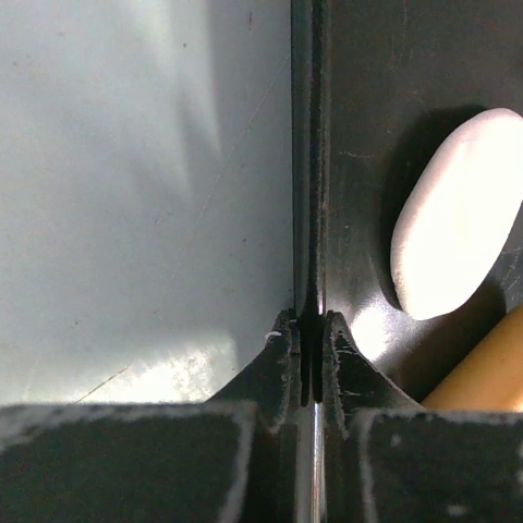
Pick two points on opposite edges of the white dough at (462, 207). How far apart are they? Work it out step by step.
Physical size ≈ 9.1 cm
Endpoints: (409, 313), (511, 110)
Apparent size = √((511 − 409)² + (313 − 110)²) = 227 px
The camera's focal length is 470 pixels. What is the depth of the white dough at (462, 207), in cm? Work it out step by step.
Distance from the camera = focal length × physical size / apparent size = 470 × 9.1 / 227 = 18.8 cm
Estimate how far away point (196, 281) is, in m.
0.124
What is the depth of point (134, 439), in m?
0.033
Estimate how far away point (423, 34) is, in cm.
14.5
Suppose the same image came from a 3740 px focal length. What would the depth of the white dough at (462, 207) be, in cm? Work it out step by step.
Distance from the camera = focal length × physical size / apparent size = 3740 × 9.1 / 227 = 149.9 cm
